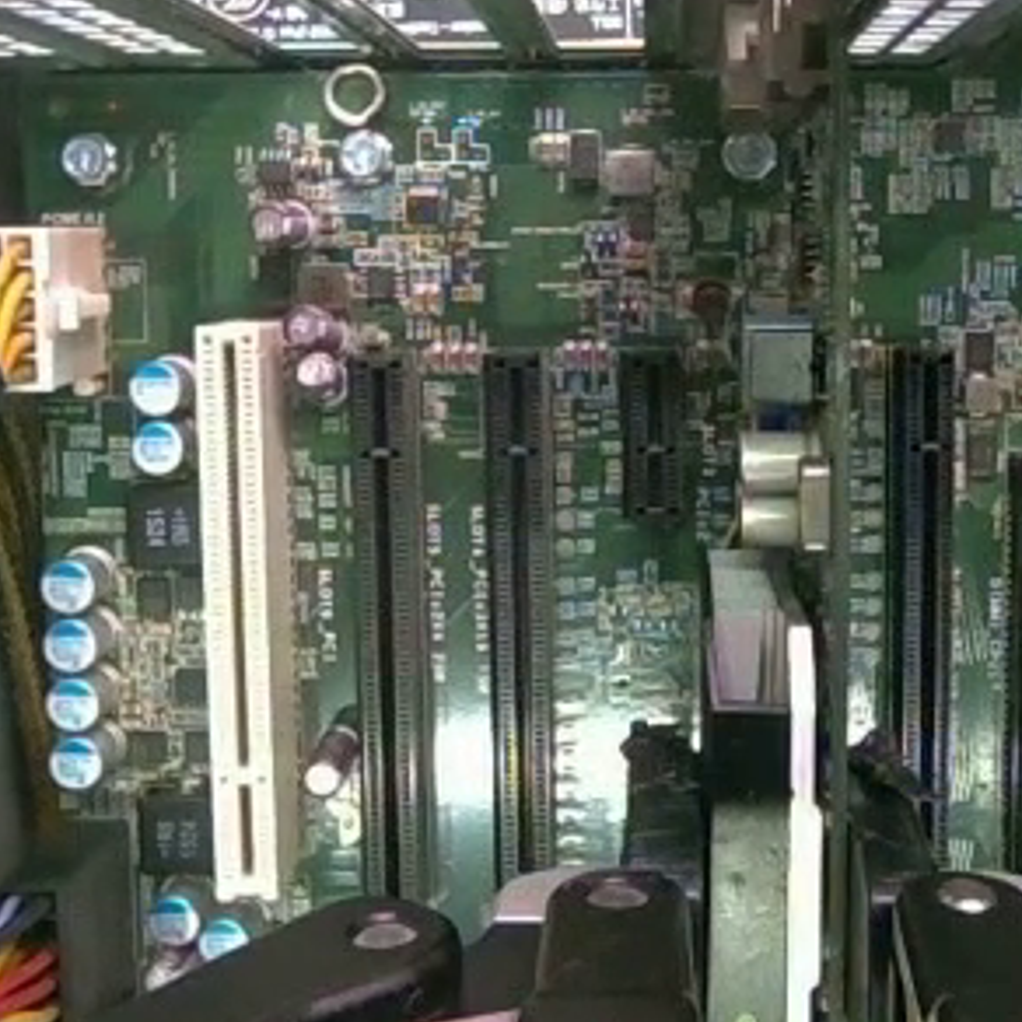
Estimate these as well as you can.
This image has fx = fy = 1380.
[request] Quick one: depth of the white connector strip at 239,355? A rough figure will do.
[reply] Estimated at 20 cm.
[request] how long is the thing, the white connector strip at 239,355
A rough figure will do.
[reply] Roughly 9 cm at its longest.
